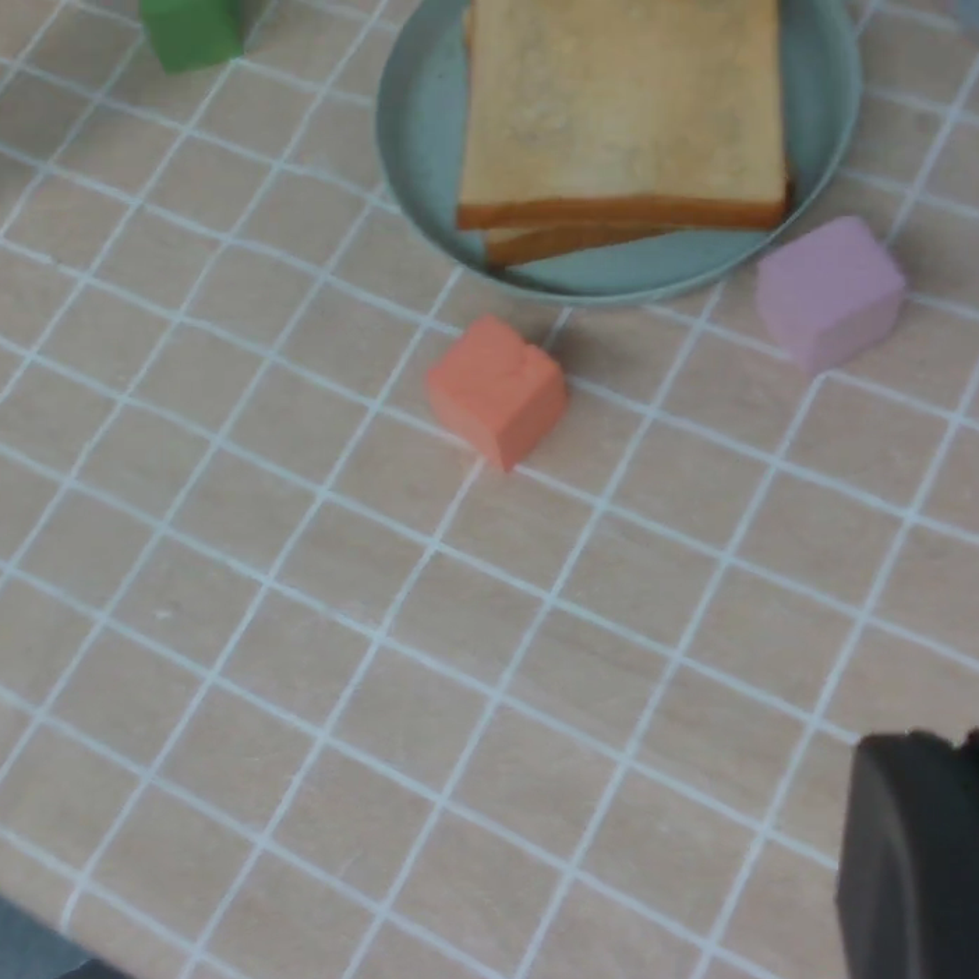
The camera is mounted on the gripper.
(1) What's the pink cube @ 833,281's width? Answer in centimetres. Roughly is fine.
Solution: 5 cm.
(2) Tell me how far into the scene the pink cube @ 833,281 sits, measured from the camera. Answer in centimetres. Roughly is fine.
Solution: 44 cm.
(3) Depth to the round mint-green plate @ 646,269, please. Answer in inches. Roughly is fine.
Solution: 19 in.
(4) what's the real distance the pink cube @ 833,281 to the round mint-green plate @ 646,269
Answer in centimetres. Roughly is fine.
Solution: 8 cm.
